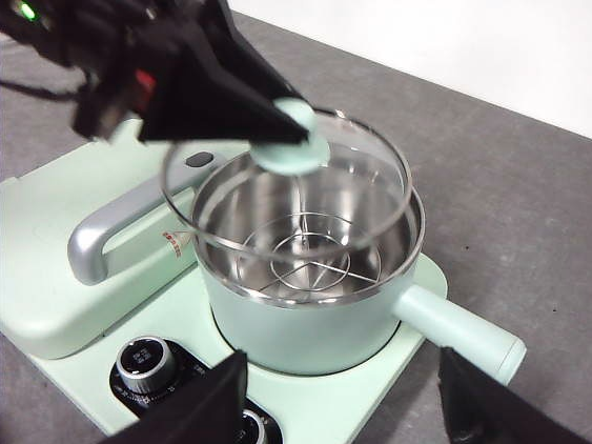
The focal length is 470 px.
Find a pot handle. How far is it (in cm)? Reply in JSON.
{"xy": [445, 323], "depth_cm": 29.2}
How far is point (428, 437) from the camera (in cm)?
36.2
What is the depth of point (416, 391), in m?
0.39
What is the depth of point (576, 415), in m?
0.38
